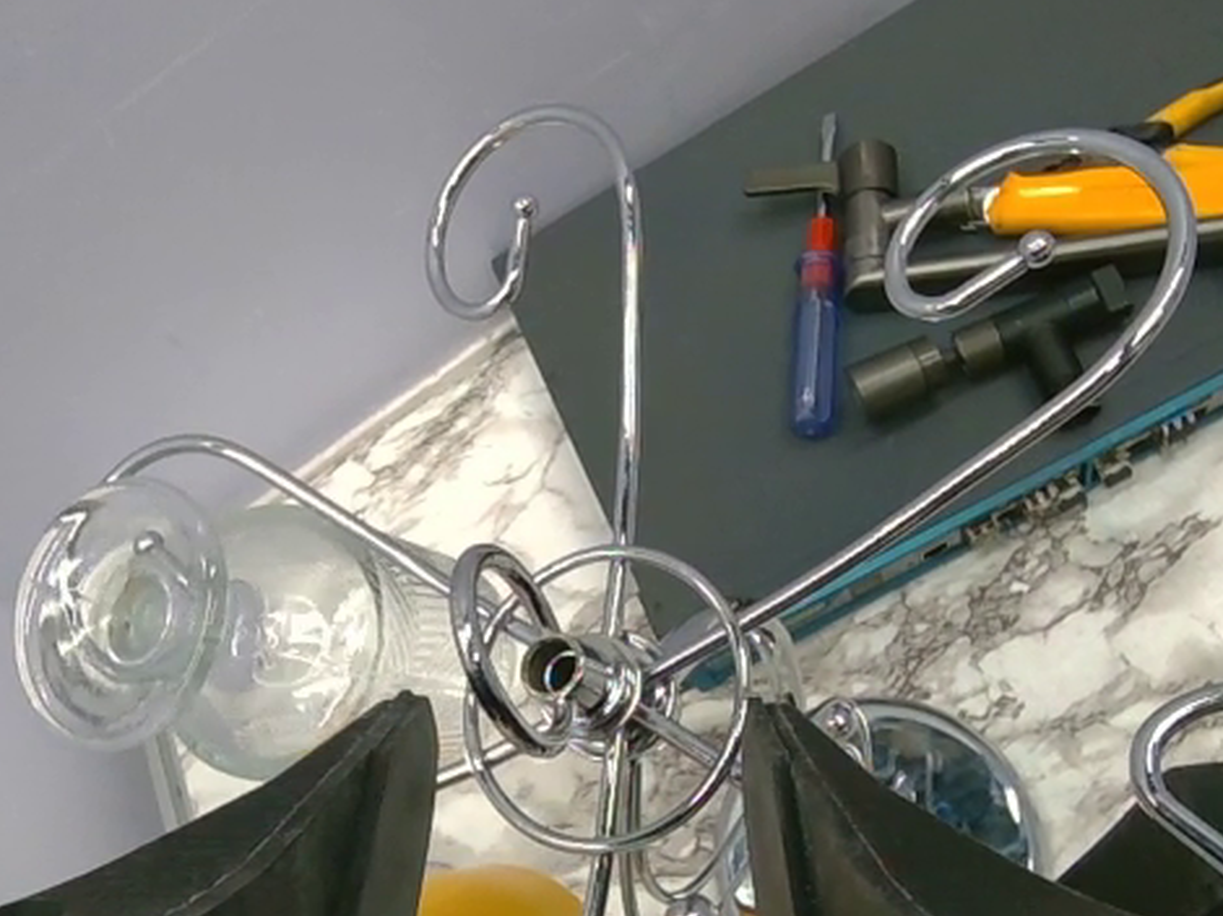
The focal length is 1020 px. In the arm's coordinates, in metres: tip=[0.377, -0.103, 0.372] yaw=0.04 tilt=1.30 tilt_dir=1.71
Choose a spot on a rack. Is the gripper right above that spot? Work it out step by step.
Rack: at (576, 670)
Where the gripper would land: (646, 766)
Offset right in the picture ≈ -0.005 m
Offset up in the picture ≈ 0.011 m
Picture right, in the arm's axes = (cos(yaw), sin(yaw)) = (cos(0.04), sin(0.04)) = (0.999, 0.040)
Picture up, in the arm's axes = (-sin(yaw), cos(yaw)) = (-0.040, 0.999)
Move = offset right · picture right + offset up · picture up = -0.005 · (0.999, 0.040) + 0.011 · (-0.040, 0.999) = (-0.005, 0.011) m
Goal = tip + move = (0.377, -0.103) + (-0.005, 0.011) = (0.372, -0.092) m
Distance to move = √((-0.005)² + 0.011²) = 0.012 m
Lined up (within 0.02 m)? 0.012 < 0.02, so yes
